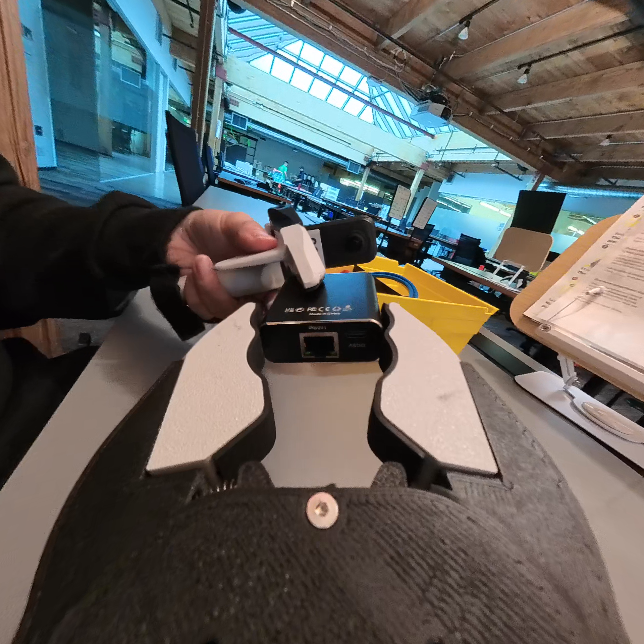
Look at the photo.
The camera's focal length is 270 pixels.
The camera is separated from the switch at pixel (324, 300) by 123 millimetres.
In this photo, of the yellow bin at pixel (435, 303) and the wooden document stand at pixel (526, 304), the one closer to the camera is the yellow bin.
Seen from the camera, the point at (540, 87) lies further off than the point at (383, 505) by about 4261 millimetres.
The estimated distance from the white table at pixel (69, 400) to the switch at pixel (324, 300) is 195 millimetres.
